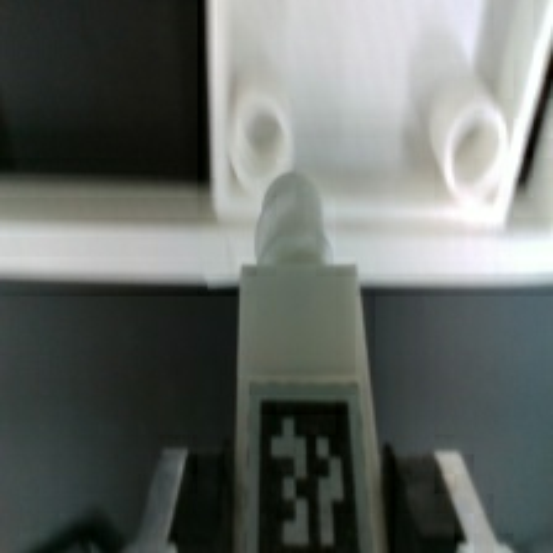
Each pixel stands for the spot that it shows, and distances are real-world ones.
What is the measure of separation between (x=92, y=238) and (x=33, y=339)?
9.6 cm

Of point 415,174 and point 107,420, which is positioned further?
point 107,420

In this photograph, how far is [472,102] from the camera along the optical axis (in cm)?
21.7

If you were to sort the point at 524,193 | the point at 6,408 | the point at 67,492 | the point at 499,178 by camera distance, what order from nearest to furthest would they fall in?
the point at 499,178 → the point at 524,193 → the point at 6,408 → the point at 67,492

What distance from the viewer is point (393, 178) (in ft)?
0.79

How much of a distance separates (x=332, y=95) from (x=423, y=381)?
0.15 m

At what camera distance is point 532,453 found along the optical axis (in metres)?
0.33

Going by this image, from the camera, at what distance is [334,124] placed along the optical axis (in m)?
0.23

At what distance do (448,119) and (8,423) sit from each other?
1.101ft

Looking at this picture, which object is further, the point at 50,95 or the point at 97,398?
the point at 97,398

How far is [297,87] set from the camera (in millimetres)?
221

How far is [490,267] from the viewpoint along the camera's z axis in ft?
0.77

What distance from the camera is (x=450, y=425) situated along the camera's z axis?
1.052 feet

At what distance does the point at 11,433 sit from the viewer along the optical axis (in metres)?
0.31

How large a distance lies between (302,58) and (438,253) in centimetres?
10.2

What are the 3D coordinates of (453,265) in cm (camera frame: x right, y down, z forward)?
(10.3, -0.2, 23.3)

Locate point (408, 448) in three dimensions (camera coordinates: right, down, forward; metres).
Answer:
(0.108, 0.083, 0.329)

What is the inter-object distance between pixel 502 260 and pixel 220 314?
181 millimetres

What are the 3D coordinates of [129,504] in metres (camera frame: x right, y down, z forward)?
(-0.130, 0.113, 0.338)

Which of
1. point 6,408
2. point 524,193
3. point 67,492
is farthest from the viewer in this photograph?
point 67,492

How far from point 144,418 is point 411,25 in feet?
0.81

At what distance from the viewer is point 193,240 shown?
0.739 feet

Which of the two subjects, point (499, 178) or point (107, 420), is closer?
point (499, 178)
